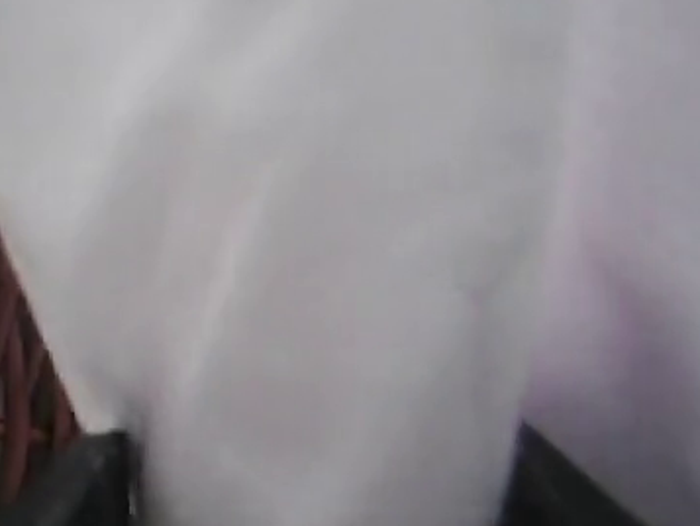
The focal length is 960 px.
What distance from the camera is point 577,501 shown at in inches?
3.81

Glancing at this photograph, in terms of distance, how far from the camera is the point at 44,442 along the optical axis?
0.838ft

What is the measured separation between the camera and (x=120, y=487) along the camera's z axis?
11.2 cm

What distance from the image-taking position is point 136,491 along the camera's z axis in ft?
0.419

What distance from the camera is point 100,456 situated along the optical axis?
10.6 centimetres

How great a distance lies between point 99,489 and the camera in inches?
4.00
